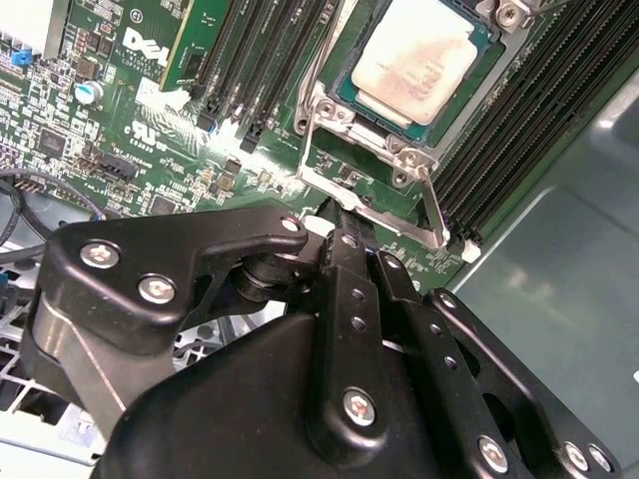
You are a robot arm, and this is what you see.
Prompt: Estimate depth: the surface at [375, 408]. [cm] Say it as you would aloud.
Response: six centimetres

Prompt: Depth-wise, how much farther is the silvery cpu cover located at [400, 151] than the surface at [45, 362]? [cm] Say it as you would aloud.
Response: twelve centimetres

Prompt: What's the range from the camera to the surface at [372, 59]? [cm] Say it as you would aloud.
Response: sixteen centimetres

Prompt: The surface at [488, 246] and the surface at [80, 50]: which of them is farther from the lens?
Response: the surface at [488, 246]

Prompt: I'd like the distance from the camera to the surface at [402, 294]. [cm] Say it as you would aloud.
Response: eleven centimetres

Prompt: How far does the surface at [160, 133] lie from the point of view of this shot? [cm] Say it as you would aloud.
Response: nineteen centimetres

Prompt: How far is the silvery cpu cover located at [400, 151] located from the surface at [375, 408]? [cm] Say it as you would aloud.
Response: fifteen centimetres

